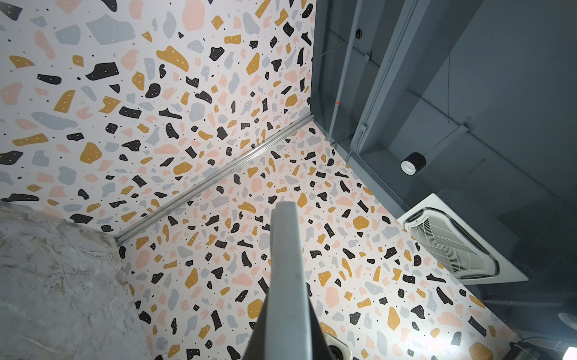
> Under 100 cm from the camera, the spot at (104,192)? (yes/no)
Yes.
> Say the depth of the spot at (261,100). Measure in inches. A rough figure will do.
29 in.
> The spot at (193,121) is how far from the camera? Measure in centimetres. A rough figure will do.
64 cm.
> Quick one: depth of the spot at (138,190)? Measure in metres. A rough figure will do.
0.69 m.
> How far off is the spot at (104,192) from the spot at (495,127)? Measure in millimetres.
3036 mm.
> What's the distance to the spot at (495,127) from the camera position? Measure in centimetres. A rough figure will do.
201 cm.
